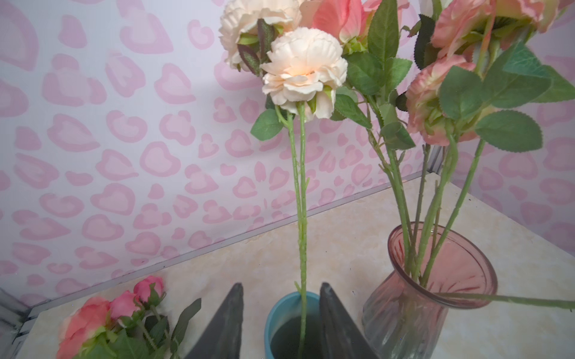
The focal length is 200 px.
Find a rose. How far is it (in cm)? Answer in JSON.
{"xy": [306, 70], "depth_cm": 15.9}
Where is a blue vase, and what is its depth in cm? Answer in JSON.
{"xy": [284, 314], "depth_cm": 20.1}
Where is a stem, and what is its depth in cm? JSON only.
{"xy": [462, 195], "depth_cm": 22.3}
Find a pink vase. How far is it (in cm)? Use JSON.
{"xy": [404, 316], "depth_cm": 26.0}
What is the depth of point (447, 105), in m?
0.175
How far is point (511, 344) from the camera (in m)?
0.327
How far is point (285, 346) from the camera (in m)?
0.206
